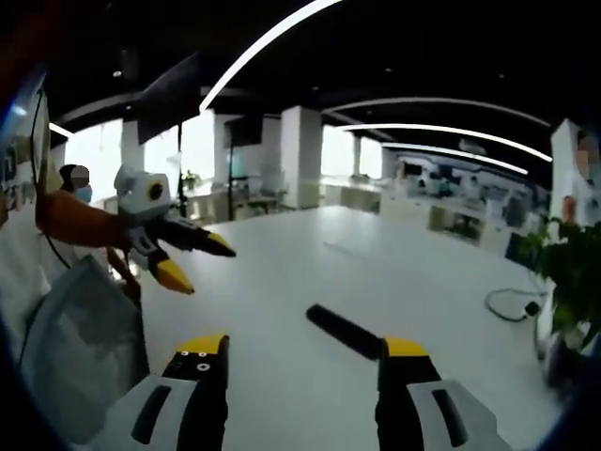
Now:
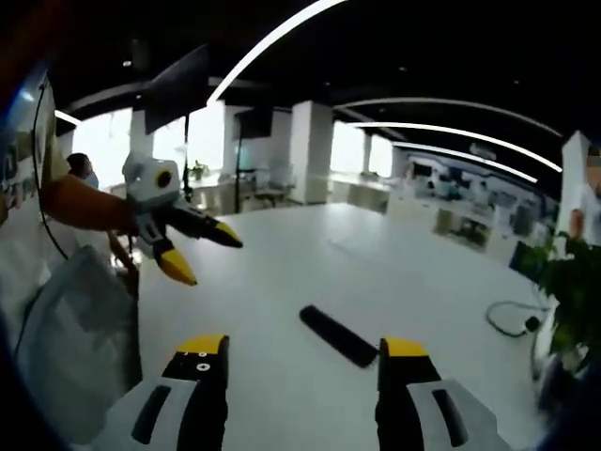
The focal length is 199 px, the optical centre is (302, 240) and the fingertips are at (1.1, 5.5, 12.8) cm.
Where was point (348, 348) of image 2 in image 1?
[356, 341]
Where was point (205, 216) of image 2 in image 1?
[196, 227]
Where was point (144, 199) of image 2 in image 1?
[136, 212]
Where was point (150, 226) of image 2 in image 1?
[144, 239]
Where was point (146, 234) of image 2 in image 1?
[141, 246]
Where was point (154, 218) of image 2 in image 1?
[147, 231]
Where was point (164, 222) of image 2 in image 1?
[156, 236]
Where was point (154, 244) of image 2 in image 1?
[149, 255]
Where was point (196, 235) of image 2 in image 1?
[188, 247]
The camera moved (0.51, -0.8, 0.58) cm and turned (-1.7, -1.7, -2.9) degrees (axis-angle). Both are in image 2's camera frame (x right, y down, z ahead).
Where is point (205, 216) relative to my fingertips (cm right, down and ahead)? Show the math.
Match in image 1: (196, 227)
Lens distortion: small
Corrected for the turn = (196, 227) rotated by (1.7, 1.7, 2.9) degrees = (204, 216)
Shift in x = 204 - 205 = -1 px, too small to triangulate
Depth by eye ~ 25.9 cm
Right of the camera ~ -13.9 cm
Down from the camera ~ -3.5 cm
Offset = (right, down, depth) - fingertips = (-13.9, -3.5, 25.9) - (1.1, 5.5, 12.8) = (-15.0, -9.0, 13.1) cm
Between the fingers? no
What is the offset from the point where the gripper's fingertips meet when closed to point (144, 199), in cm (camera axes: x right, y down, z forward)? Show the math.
Match in image 1: (136, 212)
Lens distortion: too large to triangulate
Depth by eye ~ 18.7 cm
Right of the camera ~ -19.8 cm
Down from the camera ~ -5.2 cm
Offset = (right, down, depth) - fingertips = (-19.8, -5.2, 18.7) - (1.1, 5.5, 12.8) = (-20.9, -10.7, 5.9) cm
Between the fingers? no
